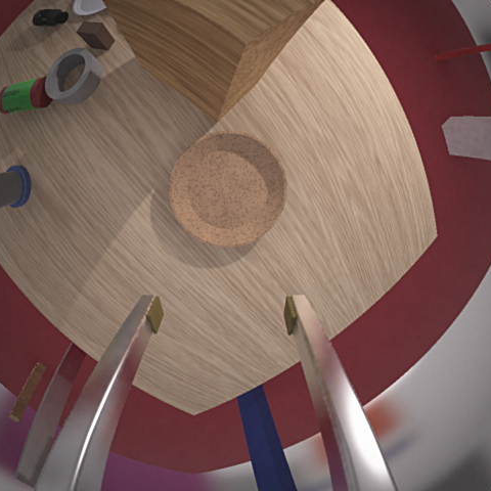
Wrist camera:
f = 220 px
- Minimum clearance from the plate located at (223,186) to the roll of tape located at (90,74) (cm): 22.1 cm
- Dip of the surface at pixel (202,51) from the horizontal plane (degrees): 90 degrees
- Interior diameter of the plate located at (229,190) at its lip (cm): 19.0 cm
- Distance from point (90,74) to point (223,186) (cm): 31.7 cm
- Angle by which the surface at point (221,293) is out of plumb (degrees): 90 degrees
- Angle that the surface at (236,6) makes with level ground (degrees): 0 degrees
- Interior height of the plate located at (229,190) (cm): 1.7 cm
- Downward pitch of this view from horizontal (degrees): 67 degrees
